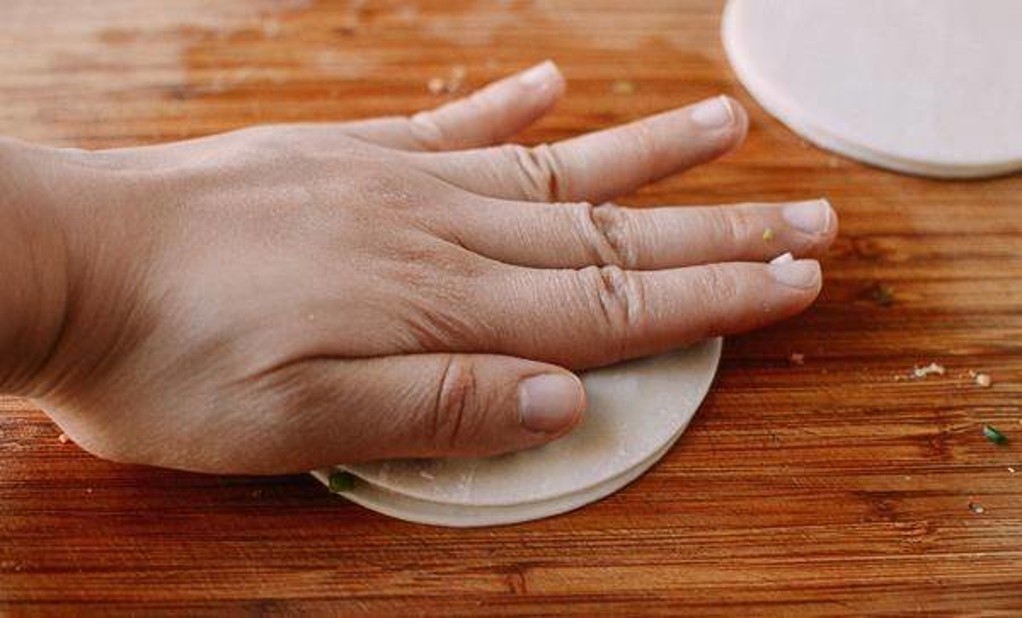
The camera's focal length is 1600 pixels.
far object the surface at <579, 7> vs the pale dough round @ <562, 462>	surface at <579, 7>
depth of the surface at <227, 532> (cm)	34.4
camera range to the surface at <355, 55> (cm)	46.4
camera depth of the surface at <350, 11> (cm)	48.1
